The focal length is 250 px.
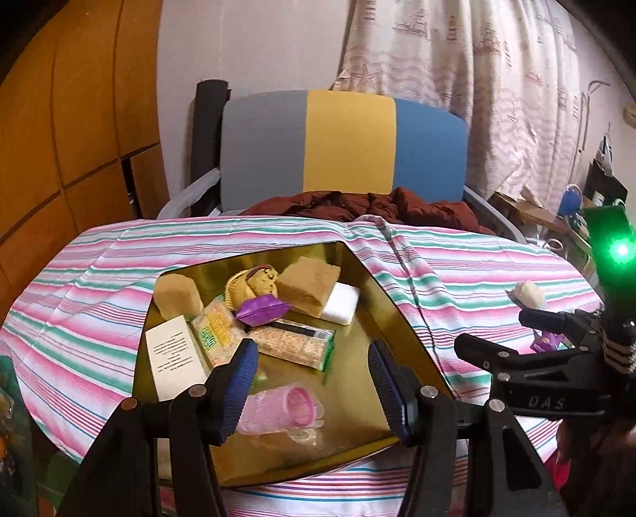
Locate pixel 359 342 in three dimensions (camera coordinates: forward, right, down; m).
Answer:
(0.282, 0.056, 0.076)

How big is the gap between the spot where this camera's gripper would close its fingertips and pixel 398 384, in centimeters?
6.1

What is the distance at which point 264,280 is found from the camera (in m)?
0.283

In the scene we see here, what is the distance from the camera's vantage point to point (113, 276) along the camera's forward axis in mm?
367

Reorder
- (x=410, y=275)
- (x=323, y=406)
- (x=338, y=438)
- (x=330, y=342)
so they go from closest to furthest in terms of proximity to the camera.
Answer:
(x=338, y=438) → (x=323, y=406) → (x=330, y=342) → (x=410, y=275)

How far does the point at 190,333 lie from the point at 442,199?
3.632 feet

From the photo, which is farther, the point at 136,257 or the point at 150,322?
the point at 136,257

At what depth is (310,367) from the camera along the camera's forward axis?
25.4cm

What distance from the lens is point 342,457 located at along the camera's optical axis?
175 mm

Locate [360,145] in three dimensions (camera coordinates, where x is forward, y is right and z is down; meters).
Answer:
(0.881, 0.197, -0.541)

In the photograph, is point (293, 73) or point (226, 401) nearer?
point (226, 401)

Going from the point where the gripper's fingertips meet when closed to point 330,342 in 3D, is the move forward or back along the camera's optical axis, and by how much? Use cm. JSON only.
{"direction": "forward", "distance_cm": 12.6}

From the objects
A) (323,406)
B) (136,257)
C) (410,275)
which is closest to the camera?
(323,406)

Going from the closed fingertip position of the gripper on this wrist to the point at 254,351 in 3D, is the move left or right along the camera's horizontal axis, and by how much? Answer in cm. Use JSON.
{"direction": "left", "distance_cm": 2.8}

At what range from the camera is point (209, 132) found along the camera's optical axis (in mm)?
931

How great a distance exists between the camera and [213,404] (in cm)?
7.0

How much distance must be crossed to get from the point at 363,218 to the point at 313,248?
280mm

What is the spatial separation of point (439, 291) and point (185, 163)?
4.756ft

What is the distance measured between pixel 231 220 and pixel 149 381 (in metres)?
0.412

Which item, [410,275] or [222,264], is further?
[410,275]

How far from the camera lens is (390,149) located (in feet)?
2.889

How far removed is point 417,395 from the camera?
2.83 inches

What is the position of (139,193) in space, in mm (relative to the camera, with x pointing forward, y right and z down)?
(958, -873, -430)

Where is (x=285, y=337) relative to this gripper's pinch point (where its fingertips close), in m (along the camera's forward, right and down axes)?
(0.126, -0.029, 0.029)

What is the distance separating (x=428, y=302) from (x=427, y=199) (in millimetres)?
814

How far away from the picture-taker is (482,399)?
204 mm

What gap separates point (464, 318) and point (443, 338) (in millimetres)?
60
